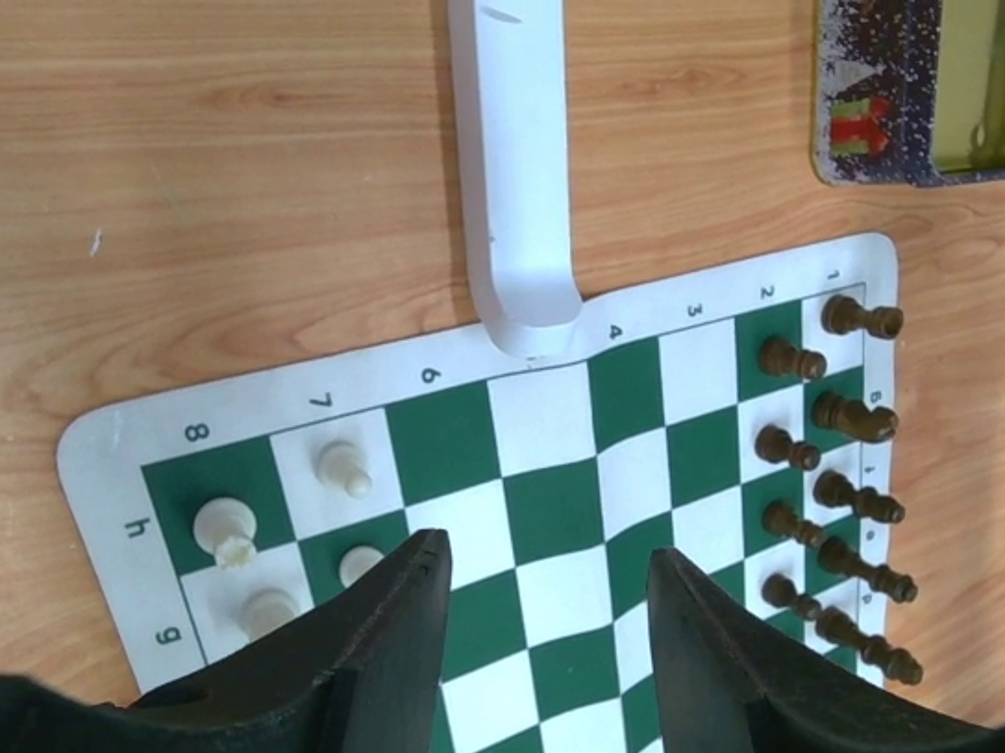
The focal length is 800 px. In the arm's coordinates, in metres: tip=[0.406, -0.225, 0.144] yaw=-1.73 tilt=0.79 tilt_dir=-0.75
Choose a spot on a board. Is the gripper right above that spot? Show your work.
Board: at (576, 461)
Going straight down, the gripper lands at: (357, 423)
Error right in the image ≈ 0.083 m
Error up in the image ≈ -0.022 m
Image right, in the arm's axes = (cos(yaw), sin(yaw)) = (cos(-1.73), sin(-1.73)) = (-0.159, -0.987)
Image up, in the arm's axes = (-sin(yaw), cos(yaw)) = (0.987, -0.159)
Move = error right · image right + error up · image up = 0.083 · (-0.159, -0.987) + (-0.022) · (0.987, -0.159) = (-0.035, -0.078) m
Goal = tip + move = (0.406, -0.225) + (-0.035, -0.078) = (0.371, -0.303) m
Length of the move = √((-0.035)² + (-0.078)²) = 0.085 m
Lined up (within 0.02 m)? 0.085 ≥ 0.02, so no
